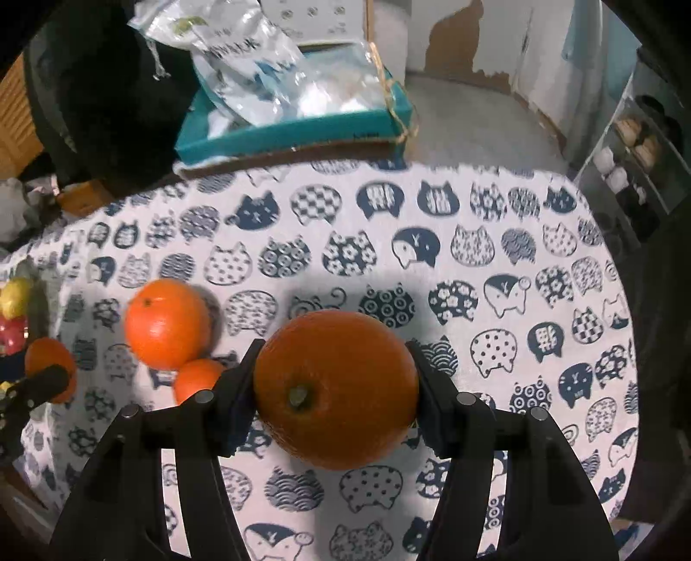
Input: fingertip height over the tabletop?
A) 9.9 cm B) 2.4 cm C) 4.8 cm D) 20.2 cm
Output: C) 4.8 cm
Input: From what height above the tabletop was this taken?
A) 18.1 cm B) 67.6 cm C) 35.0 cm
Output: A) 18.1 cm
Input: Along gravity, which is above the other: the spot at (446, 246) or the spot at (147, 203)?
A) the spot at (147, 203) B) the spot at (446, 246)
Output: A) the spot at (147, 203)
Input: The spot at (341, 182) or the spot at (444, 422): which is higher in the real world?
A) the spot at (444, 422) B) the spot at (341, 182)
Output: A) the spot at (444, 422)
